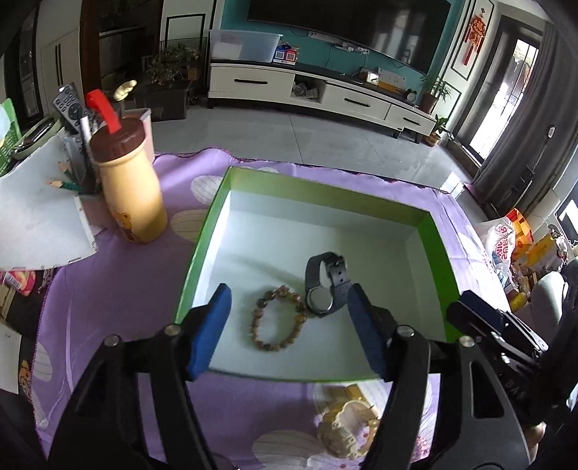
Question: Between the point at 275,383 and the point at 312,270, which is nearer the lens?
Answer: The point at 275,383 is closer to the camera.

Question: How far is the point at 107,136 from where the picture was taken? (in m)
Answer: The camera is 0.140 m from the point at 107,136.

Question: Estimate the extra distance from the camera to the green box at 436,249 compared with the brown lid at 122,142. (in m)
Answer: Estimated 0.104 m.

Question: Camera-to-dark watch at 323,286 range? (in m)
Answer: The camera is 0.245 m from the dark watch at 323,286.

